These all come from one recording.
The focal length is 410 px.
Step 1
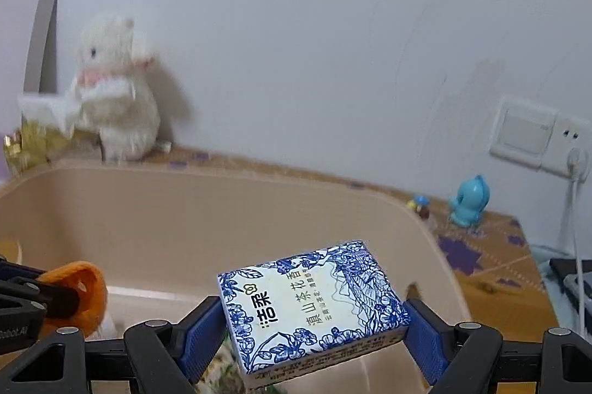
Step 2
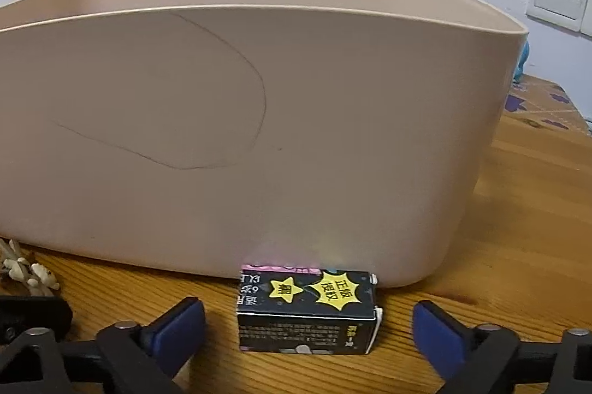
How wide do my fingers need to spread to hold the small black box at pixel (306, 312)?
Around 1.3 inches
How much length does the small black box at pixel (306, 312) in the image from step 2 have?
Around 2.0 inches
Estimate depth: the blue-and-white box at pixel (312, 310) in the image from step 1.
Around 5.0 inches
